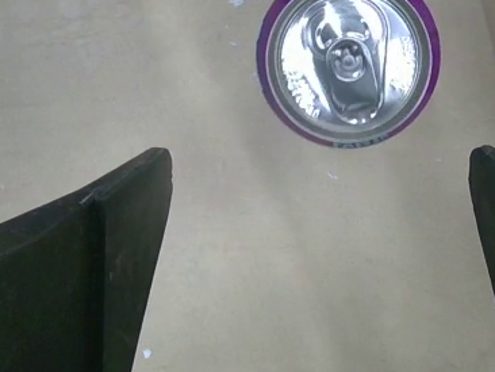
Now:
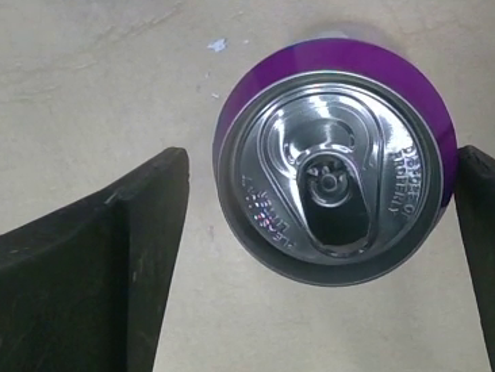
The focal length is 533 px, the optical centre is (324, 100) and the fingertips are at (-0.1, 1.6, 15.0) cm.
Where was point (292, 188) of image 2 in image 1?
[322, 67]
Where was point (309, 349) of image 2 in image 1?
[303, 271]
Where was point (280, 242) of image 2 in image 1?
[310, 110]
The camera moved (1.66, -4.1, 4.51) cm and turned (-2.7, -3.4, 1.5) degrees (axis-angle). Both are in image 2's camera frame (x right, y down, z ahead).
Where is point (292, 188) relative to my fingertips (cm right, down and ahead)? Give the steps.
In image 1: (322, 67)
Lens distortion: small
Corrected for the turn = (322, 67) rotated by (2.7, 3.4, -1.5) degrees = (353, 41)
Disparity in y = 41 - 188 = -147 px
Pixels from centre = 41 - 100 = -59 px
Depth = (focal length * move down - pixels from centre * move ahead) / disparity = (533 * (-4.1) - (-59) * 4.51) / (-147) = (-2185.3 - (-266.09)) / (-147) = -1919.21 / (-147) = 13.1 cm
Right of the camera = (x - centre x) * depth / focal length = (292 - 324) * 13.1 / 533 = -0.8 cm
Down from the camera = (y - centre y) * depth / focal length = (188 - 100) * 13.1 / 533 = 2.2 cm
From the fingertips = (right, down, depth) - fingertips = (-0.8, 2.2, 13.1) - (-0.1, 1.6, 15.0) = (-0.7, 0.6, -1.9) cm
If I closed now, would that point be between the fingertips? maybe
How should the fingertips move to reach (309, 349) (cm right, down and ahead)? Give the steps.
In image 1: (303, 271)
Lens distortion: small
Corrected for the turn = (303, 271) rotated by (2.7, 3.4, -1.5) degrees = (339, 244)
Disparity in y = 244 - 349 = -105 px
Pixels from centre = 244 - 100 = 144 px
Depth = (focal length * move down - pixels from centre * move ahead) / disparity = (533 * (-4.1) - 144 * 4.51) / (-105) = (-2185.3 - 649.44) / (-105) = -2834.74 / (-105) = 27.0 cm
Right of the camera = (x - centre x) * depth / focal length = (309 - 324) * 27.0 / 533 = -0.8 cm
Down from the camera = (y - centre y) * depth / focal length = (349 - 100) * 27.0 / 533 = 12.6 cm
From the fingertips = (right, down, depth) - fingertips = (-0.8, 12.6, 27.0) - (-0.1, 1.6, 15.0) = (-0.7, 11.0, 12.0) cm
If I closed now, would that point be between the fingertips? no
